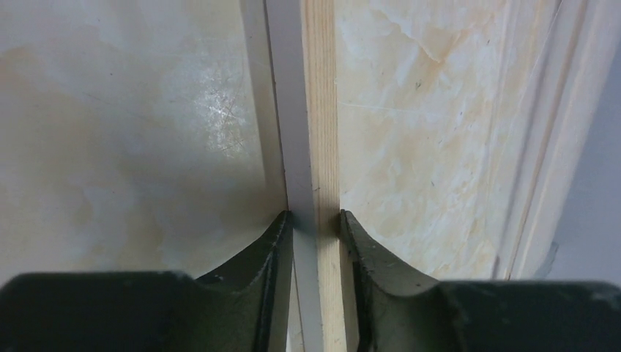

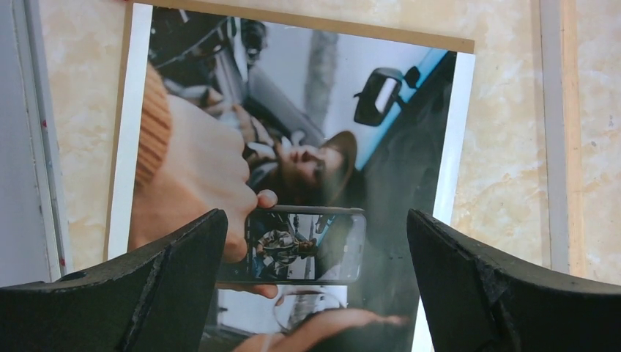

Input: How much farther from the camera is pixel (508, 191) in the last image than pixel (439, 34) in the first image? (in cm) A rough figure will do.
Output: 10 centimeters.
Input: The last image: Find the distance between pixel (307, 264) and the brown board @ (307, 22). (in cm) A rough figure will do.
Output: Approx. 21 centimeters.
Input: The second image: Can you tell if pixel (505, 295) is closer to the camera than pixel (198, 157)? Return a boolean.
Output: True
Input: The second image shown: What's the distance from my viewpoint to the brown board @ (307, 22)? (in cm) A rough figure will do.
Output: Approx. 28 centimeters.
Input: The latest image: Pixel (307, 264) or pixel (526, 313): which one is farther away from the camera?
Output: Pixel (307, 264).
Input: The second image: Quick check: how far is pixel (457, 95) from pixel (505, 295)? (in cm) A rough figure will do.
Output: Approx. 24 centimeters.
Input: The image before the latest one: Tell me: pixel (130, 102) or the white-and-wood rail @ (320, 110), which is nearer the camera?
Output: Pixel (130, 102).
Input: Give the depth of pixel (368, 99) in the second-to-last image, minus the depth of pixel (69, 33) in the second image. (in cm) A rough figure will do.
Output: -10 centimeters.
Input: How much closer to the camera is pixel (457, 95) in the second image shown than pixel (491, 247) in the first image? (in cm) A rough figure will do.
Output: 13 centimeters.
